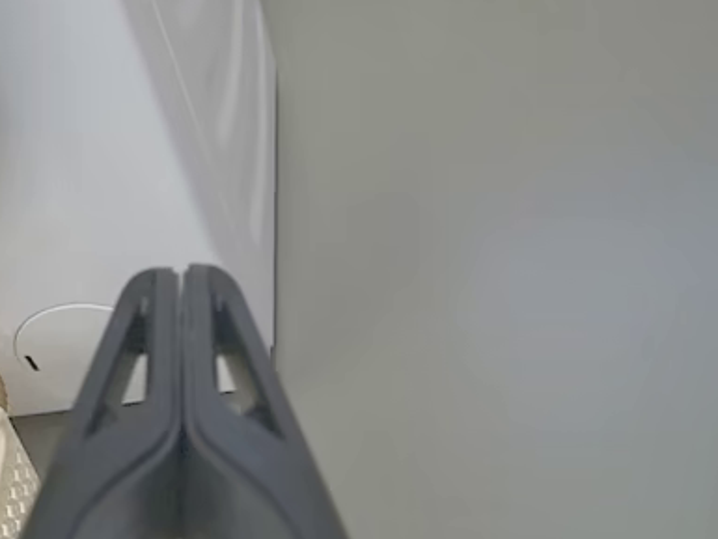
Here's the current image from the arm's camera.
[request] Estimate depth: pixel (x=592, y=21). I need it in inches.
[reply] 32.9 in
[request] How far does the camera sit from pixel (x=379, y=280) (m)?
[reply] 0.669 m
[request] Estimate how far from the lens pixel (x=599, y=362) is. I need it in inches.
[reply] 23.5 in
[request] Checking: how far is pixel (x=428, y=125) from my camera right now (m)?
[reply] 0.779 m
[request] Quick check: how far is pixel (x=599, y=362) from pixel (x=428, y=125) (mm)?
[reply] 263 mm
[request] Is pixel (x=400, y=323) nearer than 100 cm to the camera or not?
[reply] yep
